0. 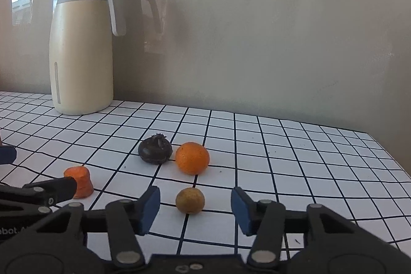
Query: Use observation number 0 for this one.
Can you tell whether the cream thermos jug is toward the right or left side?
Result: left
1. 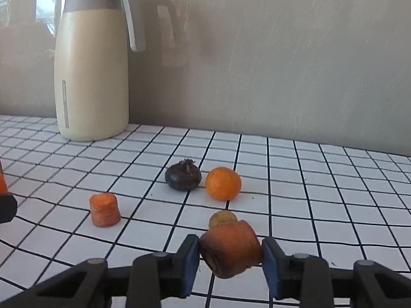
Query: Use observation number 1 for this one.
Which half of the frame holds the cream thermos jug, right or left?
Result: left
